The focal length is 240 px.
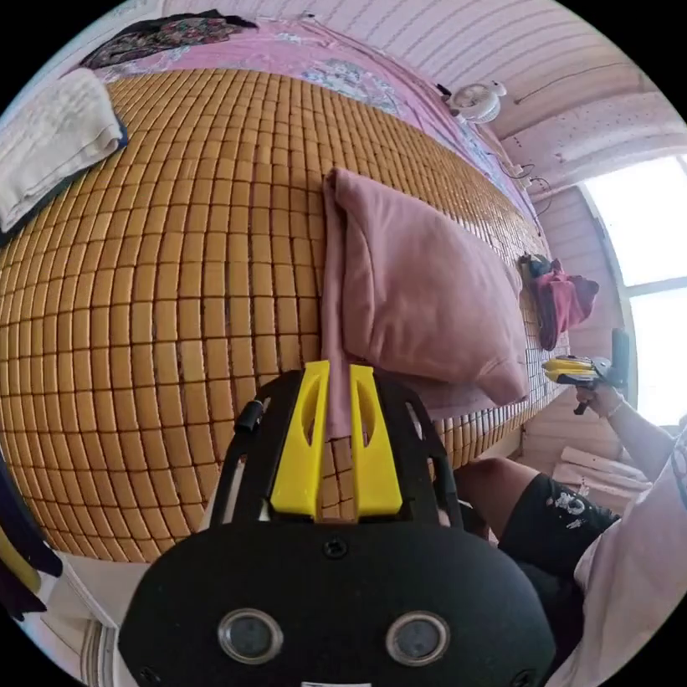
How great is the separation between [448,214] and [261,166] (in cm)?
51.1

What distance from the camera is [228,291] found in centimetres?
28.0

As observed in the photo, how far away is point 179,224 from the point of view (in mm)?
261

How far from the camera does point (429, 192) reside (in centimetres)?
56.1

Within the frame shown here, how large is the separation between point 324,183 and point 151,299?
0.333 metres

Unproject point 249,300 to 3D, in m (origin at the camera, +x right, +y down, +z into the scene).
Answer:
(-0.122, -0.057, 0.292)

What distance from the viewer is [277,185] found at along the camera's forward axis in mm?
340

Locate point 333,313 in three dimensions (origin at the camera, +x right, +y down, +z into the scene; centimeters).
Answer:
(-1.4, -4.3, 33.4)

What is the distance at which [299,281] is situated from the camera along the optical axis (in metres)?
0.328

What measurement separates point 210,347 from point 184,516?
22.6 centimetres

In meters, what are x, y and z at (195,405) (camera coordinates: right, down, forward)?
(-0.179, 0.072, 0.244)

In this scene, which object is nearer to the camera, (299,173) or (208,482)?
(208,482)

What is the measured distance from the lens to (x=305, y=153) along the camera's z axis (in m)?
0.378

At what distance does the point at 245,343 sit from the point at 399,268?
0.801 ft

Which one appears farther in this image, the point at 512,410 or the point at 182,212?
the point at 512,410

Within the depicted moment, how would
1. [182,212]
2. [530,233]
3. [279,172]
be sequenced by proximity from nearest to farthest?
[182,212] < [279,172] < [530,233]

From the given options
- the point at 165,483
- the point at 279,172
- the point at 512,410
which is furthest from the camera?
the point at 512,410

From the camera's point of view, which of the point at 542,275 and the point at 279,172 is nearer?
the point at 279,172

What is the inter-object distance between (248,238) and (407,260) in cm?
24.1

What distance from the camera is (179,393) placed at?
23.7 centimetres

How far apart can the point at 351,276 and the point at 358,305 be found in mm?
44

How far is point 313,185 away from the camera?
0.372 meters

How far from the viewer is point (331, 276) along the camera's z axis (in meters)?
0.339
